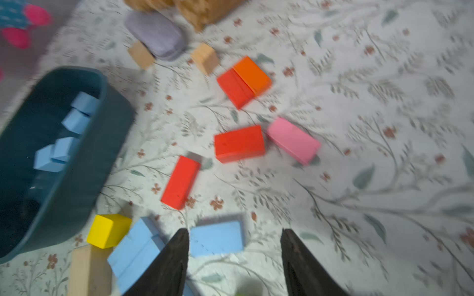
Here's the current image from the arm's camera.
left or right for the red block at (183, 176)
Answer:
left
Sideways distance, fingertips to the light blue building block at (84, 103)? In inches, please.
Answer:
left by 10.0 in
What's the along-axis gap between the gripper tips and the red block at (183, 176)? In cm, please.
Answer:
about 11.2 cm
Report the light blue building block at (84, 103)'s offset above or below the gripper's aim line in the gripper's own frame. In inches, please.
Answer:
up by 0.9 in
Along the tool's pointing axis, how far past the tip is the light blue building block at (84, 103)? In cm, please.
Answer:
about 21.2 cm
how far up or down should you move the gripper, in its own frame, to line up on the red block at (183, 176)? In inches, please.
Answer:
down by 1.6 in
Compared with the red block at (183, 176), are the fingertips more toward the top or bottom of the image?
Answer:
bottom
